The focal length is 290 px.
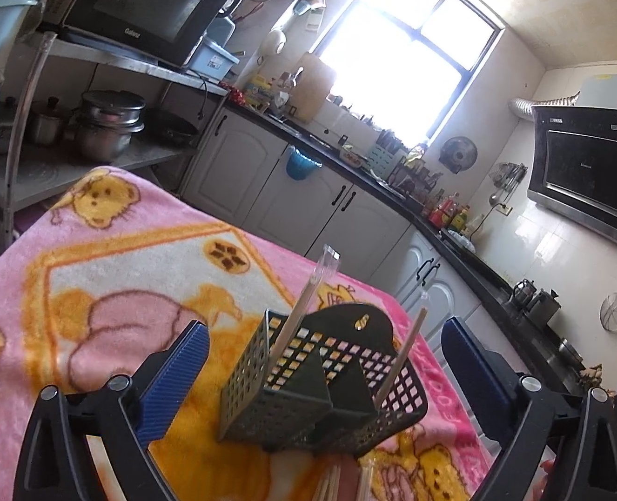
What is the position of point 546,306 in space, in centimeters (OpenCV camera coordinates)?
(102.0, 24.6, 90.4)

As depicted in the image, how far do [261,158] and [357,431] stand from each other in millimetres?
1416

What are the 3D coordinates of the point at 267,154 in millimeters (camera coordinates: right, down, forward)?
(-217, -502, 1444)

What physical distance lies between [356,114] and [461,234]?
1.124 m

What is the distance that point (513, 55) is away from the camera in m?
1.541

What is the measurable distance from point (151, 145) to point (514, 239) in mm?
1992

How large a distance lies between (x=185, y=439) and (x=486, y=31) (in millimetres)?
2988

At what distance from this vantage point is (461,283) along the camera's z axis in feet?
3.173

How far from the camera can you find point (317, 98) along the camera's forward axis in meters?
1.799

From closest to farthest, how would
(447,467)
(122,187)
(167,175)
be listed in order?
1. (447,467)
2. (122,187)
3. (167,175)

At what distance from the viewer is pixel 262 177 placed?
1.496 m

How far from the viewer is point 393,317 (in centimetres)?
67.0

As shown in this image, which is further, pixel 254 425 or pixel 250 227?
pixel 250 227

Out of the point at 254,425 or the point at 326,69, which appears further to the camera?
the point at 326,69

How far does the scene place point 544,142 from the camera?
1141 mm

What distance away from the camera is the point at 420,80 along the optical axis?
5.940 ft

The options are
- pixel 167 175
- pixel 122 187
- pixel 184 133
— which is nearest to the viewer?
pixel 122 187

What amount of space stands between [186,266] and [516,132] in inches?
98.38

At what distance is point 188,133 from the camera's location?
1219mm

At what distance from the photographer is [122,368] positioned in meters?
0.212

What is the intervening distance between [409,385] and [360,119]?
1953 mm

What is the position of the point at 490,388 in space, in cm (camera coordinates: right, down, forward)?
(5.6, 4.3, 6.8)

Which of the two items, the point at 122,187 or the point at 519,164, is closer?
the point at 122,187
